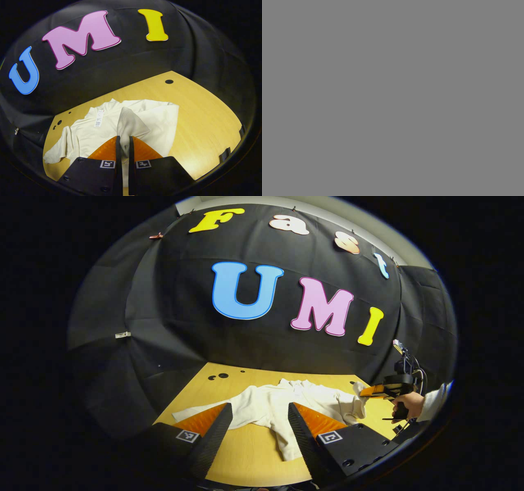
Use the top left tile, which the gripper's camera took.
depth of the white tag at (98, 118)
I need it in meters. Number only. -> 0.409
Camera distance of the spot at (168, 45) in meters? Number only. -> 0.470
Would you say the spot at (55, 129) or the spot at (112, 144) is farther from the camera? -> spot at (55, 129)
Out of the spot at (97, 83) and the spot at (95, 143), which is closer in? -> spot at (95, 143)
